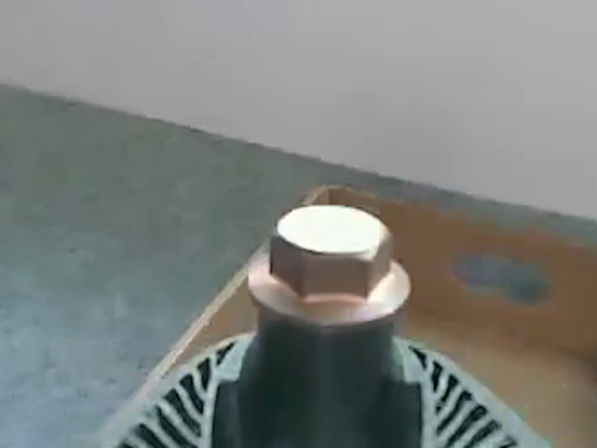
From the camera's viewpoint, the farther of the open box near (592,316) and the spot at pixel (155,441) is the open box near (592,316).
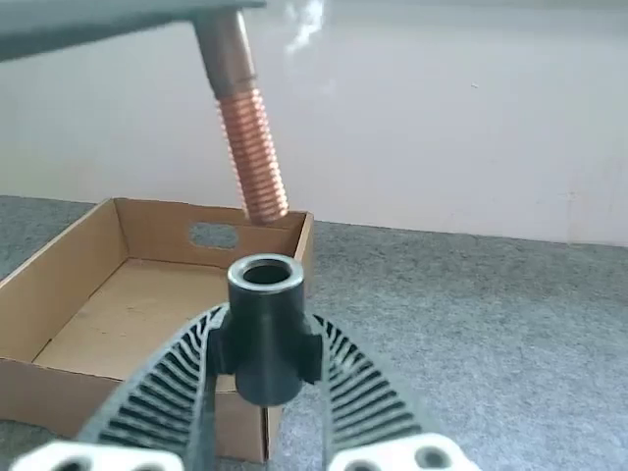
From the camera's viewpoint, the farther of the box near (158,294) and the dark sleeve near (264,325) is the box.
